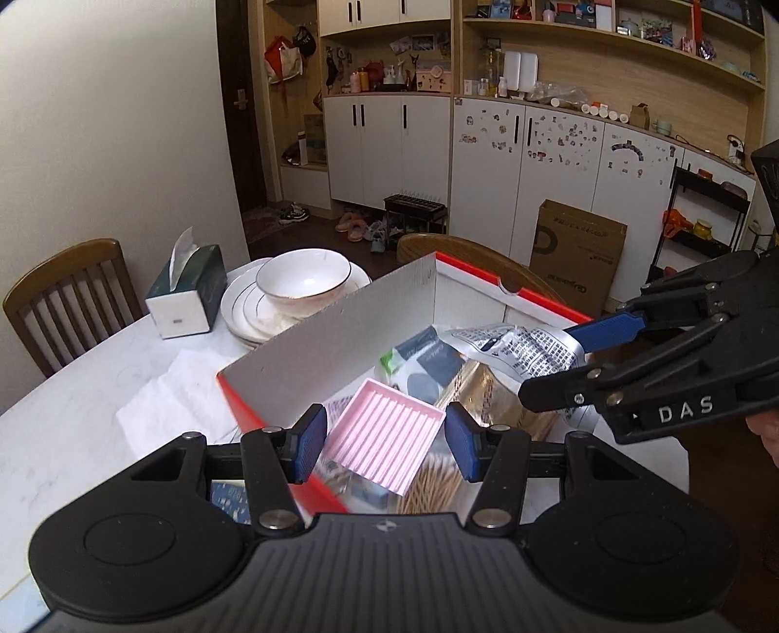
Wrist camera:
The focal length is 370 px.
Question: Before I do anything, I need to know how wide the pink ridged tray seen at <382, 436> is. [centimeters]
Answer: 4.1

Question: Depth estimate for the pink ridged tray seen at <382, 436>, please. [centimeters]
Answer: 15.6

